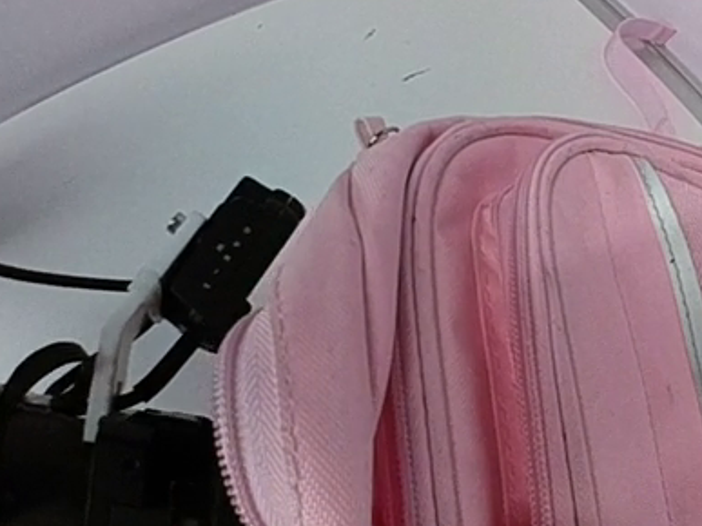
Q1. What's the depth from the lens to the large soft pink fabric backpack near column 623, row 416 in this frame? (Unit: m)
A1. Approximately 0.163 metres.

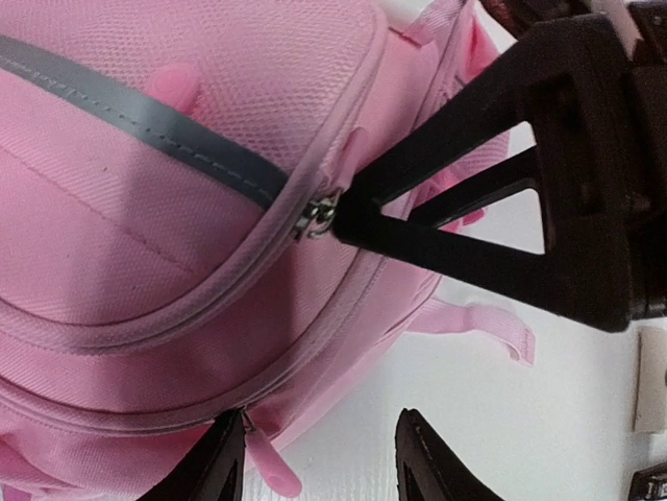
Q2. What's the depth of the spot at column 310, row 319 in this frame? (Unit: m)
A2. Approximately 0.101 metres.

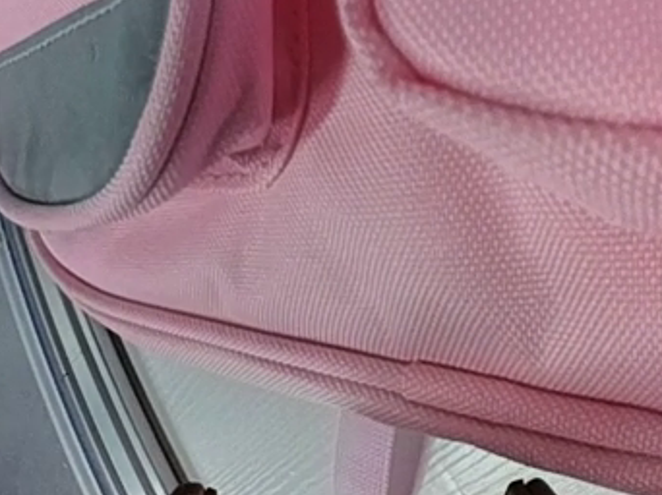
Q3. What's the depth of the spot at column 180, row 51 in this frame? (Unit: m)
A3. Approximately 0.067 metres.

